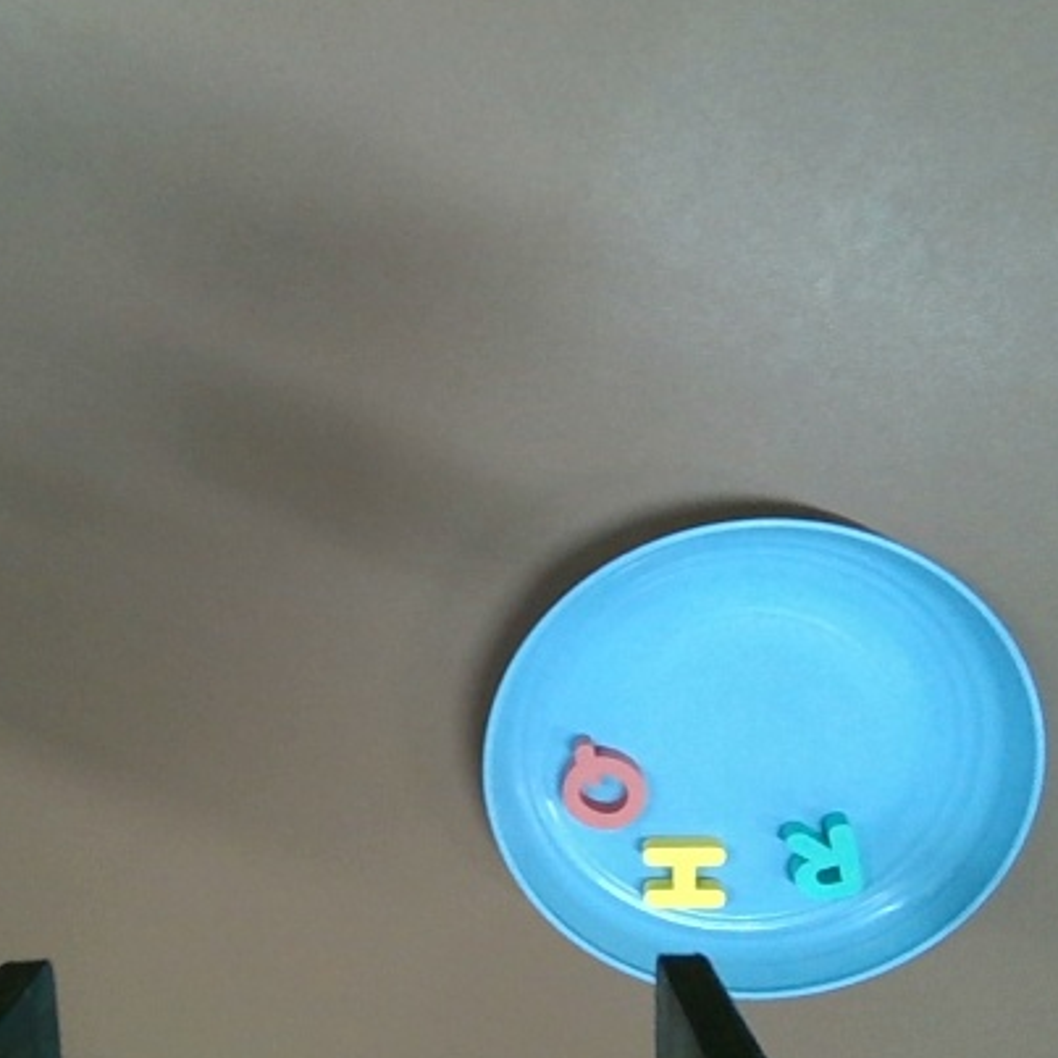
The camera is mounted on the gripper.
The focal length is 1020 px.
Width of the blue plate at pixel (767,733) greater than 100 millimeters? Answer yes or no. yes
